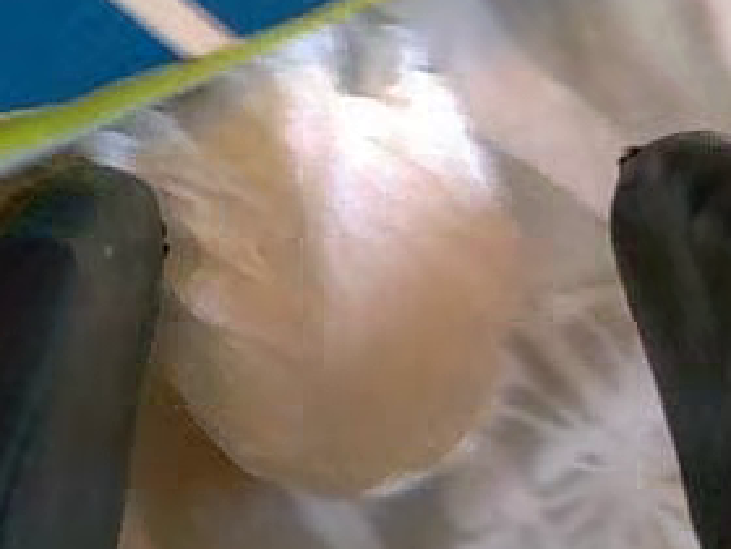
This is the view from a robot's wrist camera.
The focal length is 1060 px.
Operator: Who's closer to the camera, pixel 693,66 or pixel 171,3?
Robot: Pixel 171,3
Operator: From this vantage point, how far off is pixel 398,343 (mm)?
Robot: 106 mm
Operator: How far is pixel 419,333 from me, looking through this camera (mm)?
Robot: 106 mm
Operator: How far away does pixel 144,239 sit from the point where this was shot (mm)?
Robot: 99 mm
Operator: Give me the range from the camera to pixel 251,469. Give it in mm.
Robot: 110 mm
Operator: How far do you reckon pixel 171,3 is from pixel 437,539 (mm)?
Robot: 65 mm
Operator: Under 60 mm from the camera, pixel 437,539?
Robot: No
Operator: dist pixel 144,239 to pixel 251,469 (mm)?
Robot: 27 mm
